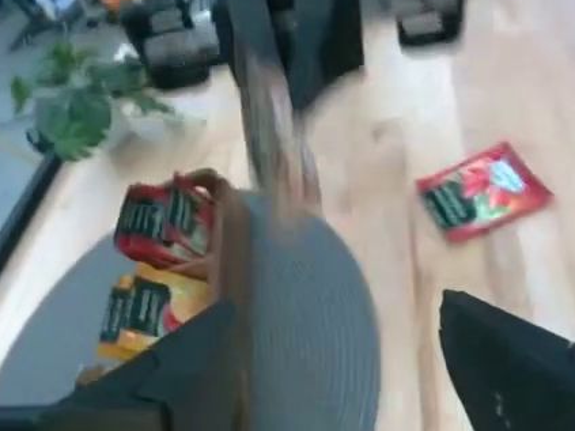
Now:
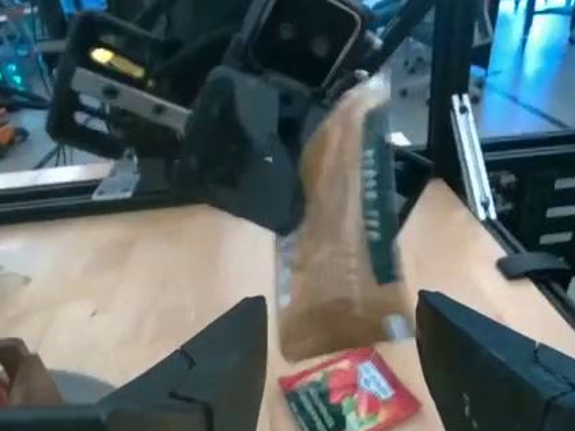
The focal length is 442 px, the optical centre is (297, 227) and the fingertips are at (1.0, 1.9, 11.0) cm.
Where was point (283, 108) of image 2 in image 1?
out of view
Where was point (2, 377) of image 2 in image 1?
[207, 196]
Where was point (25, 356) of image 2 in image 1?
[218, 180]
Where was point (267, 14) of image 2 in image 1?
out of view
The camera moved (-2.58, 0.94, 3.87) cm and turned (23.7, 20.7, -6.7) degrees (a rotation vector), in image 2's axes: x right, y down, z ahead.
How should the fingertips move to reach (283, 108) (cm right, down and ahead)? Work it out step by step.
Same point in image 1: out of view, so can't triangulate
Depth ≈ 20.6 cm
Right of the camera = (x - centre x) · depth / focal length = (283 - 297) · 20.6 / 442 = -0.7 cm
Down from the camera = (y - centre y) · depth / focal length = (108 - 227) · 20.6 / 442 = -5.5 cm
From the fingertips = (right, down, depth) - fingertips = (-0.7, -5.5, 20.6) - (1.0, 1.9, 11.0) = (-1.7, -7.4, 9.6) cm
If I closed now, would that point be between the fingertips? no
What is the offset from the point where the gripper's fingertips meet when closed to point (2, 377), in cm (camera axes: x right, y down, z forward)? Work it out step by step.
Same point in image 1: (207, 196)
Lens distortion: small
Without the rotation = (207, 196) rotated by (-23.7, -20.7, 6.7) degrees = (-2, 373)
Shift in x = -2 - 2 = -4 px, too small to triangulate
Depth ≈ 27.1 cm
Right of the camera ≈ -18.4 cm
Down from the camera ≈ 9.3 cm
From the fingertips = (right, down, depth) - fingertips = (-18.4, 9.3, 27.1) - (1.0, 1.9, 11.0) = (-19.4, 7.4, 16.1) cm
If I closed now, would that point be between the fingertips? no
